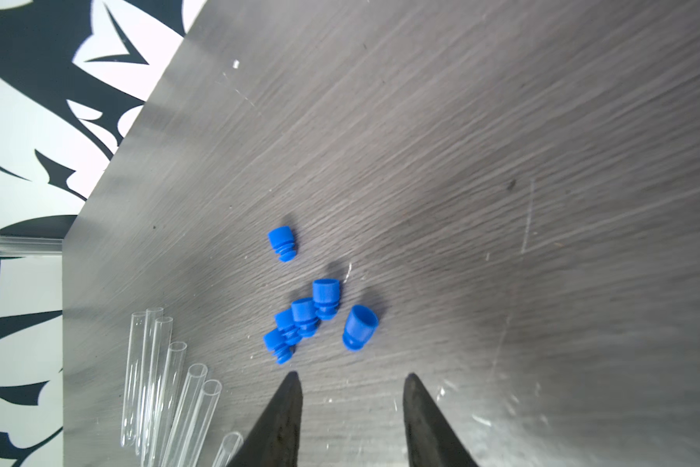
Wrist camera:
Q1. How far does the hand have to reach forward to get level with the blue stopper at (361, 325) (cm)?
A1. Measured along the approach axis, the fingertips are short of the blue stopper at (361, 325) by 3.9 centimeters.

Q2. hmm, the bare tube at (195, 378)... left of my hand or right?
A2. Compared with the jaws, the bare tube at (195, 378) is off to the left.

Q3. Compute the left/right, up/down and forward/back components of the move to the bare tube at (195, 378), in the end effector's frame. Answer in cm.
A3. Measured from the fingertips in the end effector's frame, the bare tube at (195, 378) lies 15.6 centimeters to the left, 13.3 centimeters down and 10.0 centimeters forward.

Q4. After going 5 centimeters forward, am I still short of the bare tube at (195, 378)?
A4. yes

